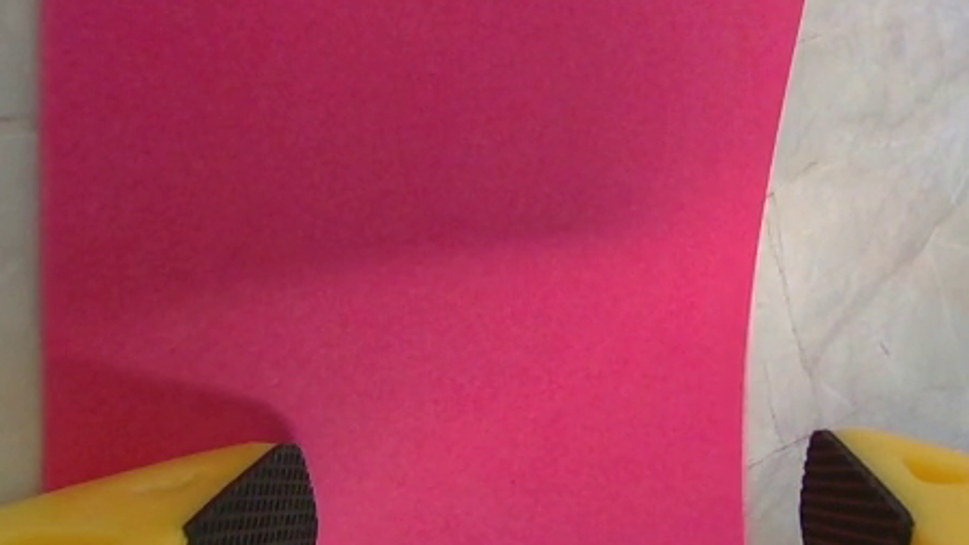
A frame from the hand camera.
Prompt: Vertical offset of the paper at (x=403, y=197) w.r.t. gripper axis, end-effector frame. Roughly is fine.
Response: up by 29 millimeters

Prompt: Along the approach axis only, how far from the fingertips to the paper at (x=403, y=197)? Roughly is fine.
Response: 10 millimeters

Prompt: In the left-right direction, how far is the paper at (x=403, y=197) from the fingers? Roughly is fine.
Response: left by 15 millimeters

